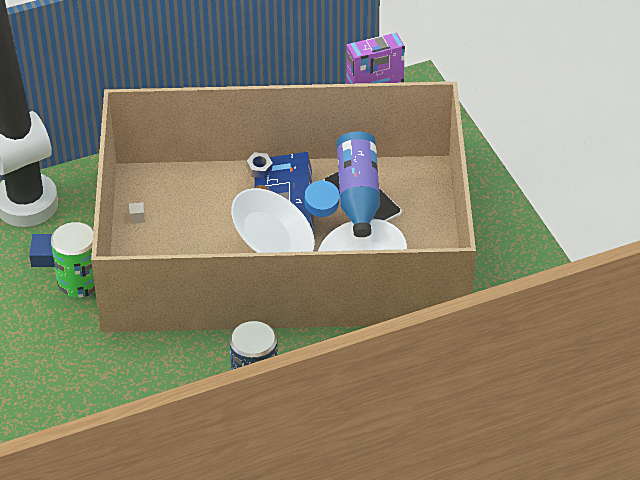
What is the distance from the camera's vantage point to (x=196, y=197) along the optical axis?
338.8 centimetres

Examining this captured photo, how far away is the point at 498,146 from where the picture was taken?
459.7 centimetres

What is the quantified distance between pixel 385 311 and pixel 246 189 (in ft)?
1.29

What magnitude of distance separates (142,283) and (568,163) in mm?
1709

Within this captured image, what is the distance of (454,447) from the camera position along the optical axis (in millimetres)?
2755

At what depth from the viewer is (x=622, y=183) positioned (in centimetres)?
450.7

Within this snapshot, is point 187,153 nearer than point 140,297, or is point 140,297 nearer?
point 140,297

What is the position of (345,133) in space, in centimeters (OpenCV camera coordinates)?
(4.4, -18.5, 341.1)

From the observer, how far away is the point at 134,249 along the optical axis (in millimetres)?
3303

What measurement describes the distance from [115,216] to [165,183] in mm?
114

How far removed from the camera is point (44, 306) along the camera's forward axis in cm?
321.8

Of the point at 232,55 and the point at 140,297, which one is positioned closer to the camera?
the point at 140,297

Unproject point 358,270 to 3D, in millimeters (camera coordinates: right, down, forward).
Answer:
(61, 48, 3088)

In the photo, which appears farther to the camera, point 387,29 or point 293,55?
point 387,29

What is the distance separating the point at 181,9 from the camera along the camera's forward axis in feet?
12.03

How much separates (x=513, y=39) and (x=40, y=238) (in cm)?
190.7

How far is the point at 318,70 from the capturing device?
12.838ft
